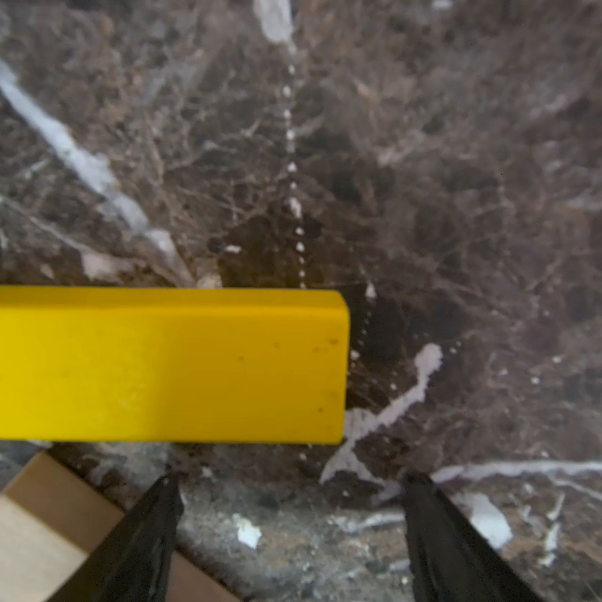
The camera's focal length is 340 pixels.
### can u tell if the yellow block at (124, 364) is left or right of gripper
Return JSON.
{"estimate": "left"}

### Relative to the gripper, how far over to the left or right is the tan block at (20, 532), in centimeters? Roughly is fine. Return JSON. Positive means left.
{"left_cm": 7}

